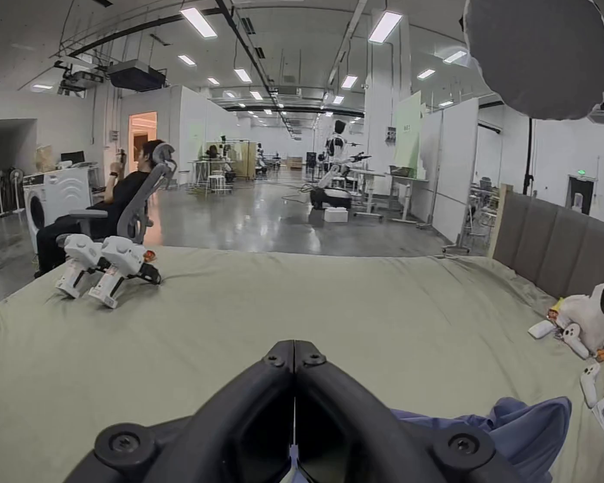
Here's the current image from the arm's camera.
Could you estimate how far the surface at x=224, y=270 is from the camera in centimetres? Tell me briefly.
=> It's 79.6 centimeters away.
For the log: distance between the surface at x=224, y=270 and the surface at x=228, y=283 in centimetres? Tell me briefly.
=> Roughly 9.3 centimeters in a straight line.
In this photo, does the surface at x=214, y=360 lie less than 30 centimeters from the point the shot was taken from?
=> Nope.
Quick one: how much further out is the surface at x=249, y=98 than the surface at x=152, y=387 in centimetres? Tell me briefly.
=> About 631.7 centimeters further away.
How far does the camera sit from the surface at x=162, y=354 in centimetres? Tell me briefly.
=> Close to 41.1 centimeters.
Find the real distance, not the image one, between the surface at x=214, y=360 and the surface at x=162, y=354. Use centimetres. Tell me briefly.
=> It comes to 11.1 centimeters.
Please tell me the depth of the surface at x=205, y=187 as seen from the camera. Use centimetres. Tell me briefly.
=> I'd say 547.5 centimeters.
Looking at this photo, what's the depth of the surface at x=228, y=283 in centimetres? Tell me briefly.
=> I'd estimate 71.7 centimeters.
